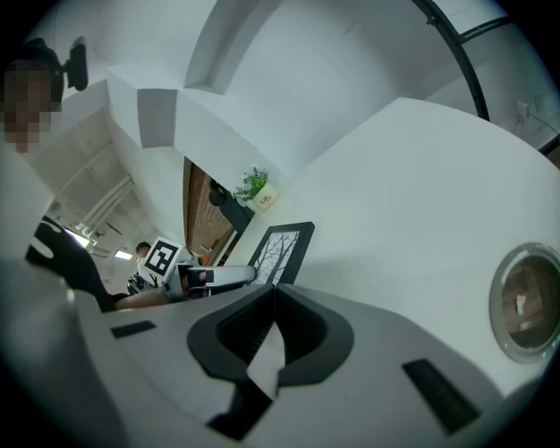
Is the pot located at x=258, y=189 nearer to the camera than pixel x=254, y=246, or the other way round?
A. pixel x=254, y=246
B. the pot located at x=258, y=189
A
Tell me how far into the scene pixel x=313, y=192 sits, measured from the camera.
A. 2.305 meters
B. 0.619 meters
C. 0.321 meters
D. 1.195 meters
C
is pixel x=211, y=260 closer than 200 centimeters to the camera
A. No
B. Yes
B
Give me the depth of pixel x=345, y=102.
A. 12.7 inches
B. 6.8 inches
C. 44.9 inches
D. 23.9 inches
A
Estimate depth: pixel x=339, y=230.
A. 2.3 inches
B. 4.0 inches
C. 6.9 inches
C
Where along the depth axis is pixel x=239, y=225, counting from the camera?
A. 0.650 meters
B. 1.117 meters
B
